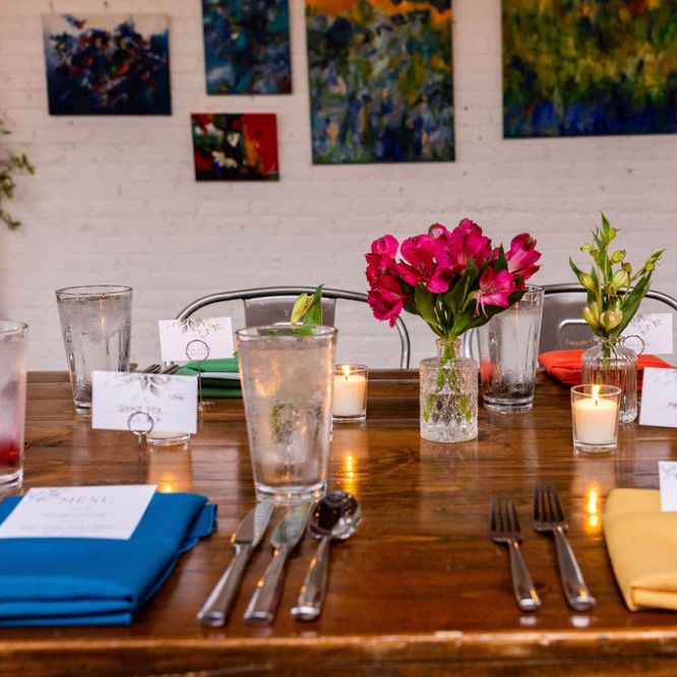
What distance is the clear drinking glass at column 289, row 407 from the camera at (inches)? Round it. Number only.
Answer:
44
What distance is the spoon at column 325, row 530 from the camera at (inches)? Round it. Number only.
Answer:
41
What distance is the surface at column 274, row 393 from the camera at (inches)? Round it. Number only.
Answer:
44
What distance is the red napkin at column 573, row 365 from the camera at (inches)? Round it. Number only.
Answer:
67
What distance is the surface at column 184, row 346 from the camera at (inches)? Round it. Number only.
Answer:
62
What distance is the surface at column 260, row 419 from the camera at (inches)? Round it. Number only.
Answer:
44
